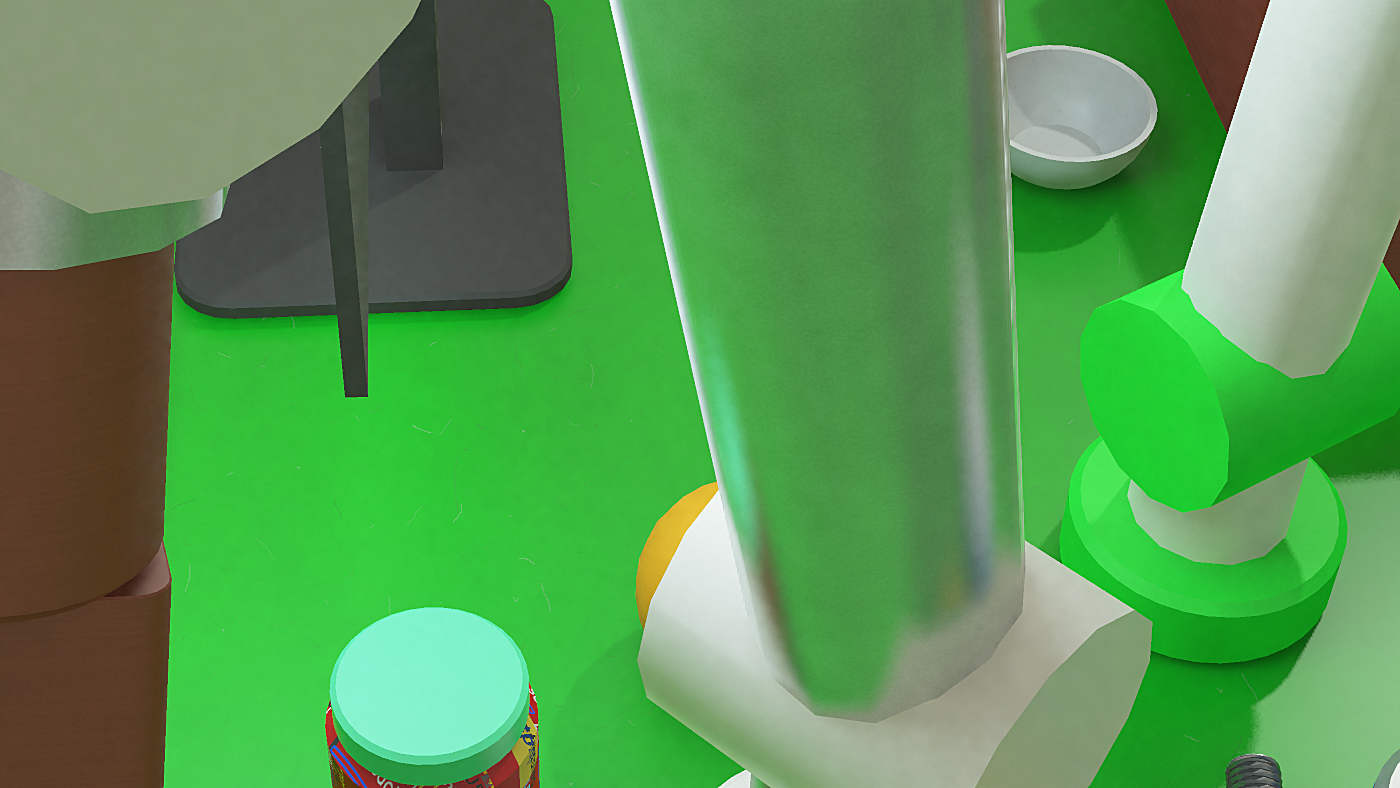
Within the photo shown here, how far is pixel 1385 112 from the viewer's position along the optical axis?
78.4 centimetres

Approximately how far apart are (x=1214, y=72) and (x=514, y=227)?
1.123 ft

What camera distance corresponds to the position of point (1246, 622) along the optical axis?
0.943 m

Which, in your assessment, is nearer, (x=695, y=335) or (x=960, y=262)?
(x=960, y=262)

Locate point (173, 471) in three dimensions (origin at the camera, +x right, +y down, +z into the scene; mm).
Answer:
(-210, 31, 1015)

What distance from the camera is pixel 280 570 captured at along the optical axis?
98.1cm

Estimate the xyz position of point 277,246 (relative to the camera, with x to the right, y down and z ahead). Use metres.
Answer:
(-0.182, -0.063, 1.095)

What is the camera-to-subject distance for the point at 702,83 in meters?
0.488

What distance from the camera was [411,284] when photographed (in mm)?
1081

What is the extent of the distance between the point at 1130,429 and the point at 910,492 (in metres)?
0.334

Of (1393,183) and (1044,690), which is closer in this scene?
(1044,690)

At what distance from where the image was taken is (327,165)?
2.678 feet

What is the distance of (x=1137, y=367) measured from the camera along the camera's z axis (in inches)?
35.47

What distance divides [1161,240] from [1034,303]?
0.243ft

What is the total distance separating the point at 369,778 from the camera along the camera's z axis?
2.634 ft

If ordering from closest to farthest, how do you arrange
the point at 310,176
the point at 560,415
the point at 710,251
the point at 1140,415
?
1. the point at 710,251
2. the point at 1140,415
3. the point at 560,415
4. the point at 310,176

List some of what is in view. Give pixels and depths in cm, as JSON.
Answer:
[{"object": "monitor", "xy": [430, 189], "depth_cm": 112.4}, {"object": "bowl", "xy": [1074, 116], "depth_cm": 117.8}]

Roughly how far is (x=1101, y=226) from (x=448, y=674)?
447mm
